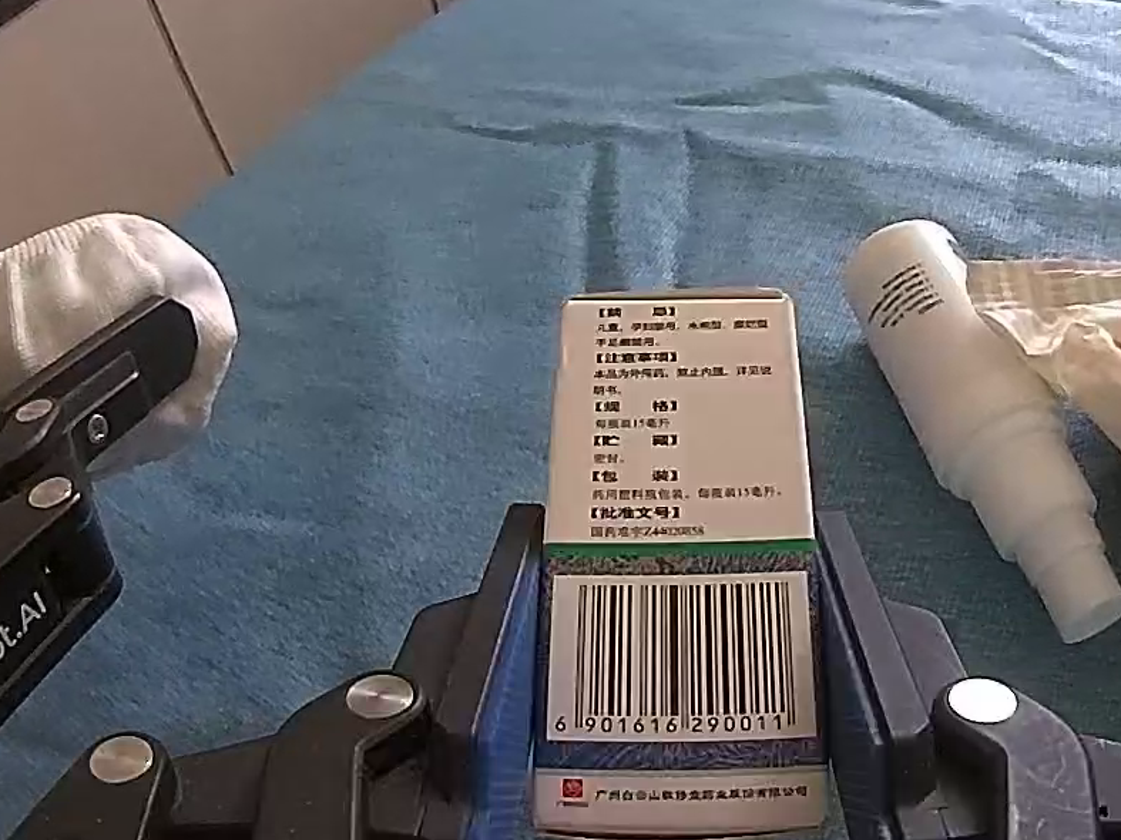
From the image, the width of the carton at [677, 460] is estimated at 3.3 centimetres.
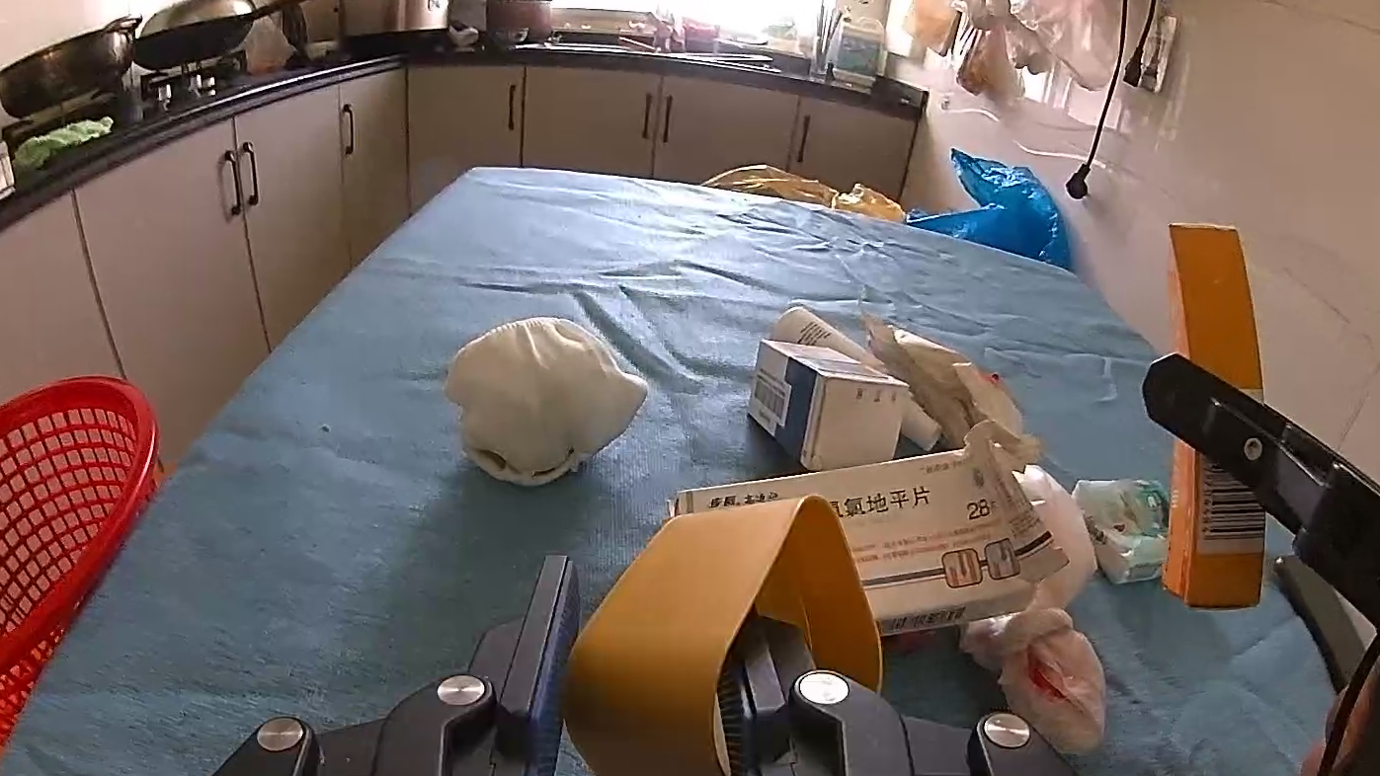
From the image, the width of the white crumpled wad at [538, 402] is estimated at 6.0 centimetres.
